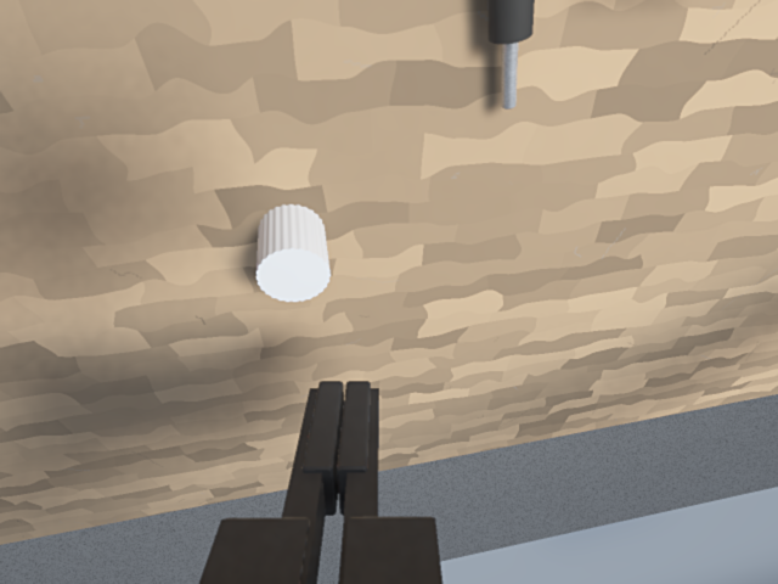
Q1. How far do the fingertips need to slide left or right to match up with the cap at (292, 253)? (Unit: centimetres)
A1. My estimate is 1.5 centimetres left.

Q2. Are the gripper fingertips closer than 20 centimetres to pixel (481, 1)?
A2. yep

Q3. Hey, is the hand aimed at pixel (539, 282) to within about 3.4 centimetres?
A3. nope

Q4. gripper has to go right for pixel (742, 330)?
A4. yep

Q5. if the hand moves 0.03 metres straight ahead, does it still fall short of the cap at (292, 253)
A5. nope

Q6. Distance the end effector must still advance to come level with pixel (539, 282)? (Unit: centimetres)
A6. Roughly 7.1 centimetres.

